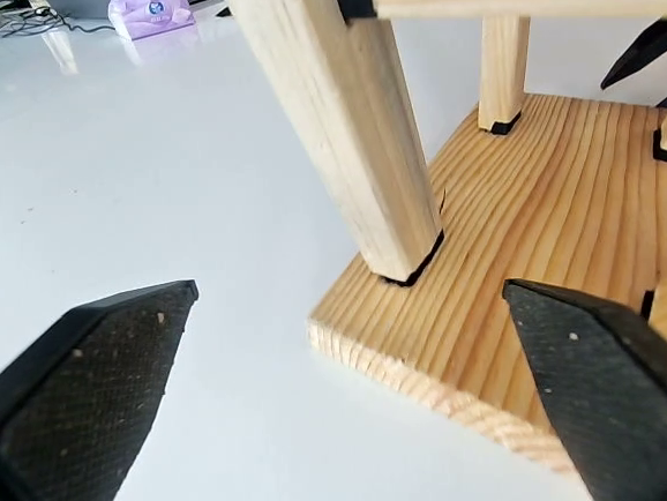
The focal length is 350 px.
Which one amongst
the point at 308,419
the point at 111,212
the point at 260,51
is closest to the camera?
the point at 260,51

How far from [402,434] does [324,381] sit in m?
0.037

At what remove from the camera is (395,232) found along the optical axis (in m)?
0.127

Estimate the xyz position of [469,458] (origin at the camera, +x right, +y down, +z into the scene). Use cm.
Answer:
(4.7, 7.3, 11.9)

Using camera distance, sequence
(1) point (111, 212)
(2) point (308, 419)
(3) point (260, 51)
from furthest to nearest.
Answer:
(1) point (111, 212)
(2) point (308, 419)
(3) point (260, 51)

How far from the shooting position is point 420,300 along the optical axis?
14.2 centimetres

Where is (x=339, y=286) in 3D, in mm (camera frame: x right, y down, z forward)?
(3, 16, 154)

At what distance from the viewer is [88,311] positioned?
6.7cm

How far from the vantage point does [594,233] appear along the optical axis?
0.514 ft

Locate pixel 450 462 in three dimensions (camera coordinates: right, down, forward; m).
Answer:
(0.041, 0.074, 0.119)

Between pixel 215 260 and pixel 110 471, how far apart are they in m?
0.149

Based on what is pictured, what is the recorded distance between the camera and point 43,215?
0.264 m

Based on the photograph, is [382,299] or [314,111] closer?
[314,111]

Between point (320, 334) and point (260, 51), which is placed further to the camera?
point (320, 334)

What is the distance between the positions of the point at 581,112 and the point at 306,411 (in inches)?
9.91

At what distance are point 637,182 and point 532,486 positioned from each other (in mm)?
159

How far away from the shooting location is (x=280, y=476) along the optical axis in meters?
0.121

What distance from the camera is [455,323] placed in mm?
133

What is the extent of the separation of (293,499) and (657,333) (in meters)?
0.113

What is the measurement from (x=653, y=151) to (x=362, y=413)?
212mm

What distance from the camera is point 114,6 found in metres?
0.595

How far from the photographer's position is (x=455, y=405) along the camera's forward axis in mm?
121

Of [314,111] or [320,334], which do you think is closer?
[314,111]
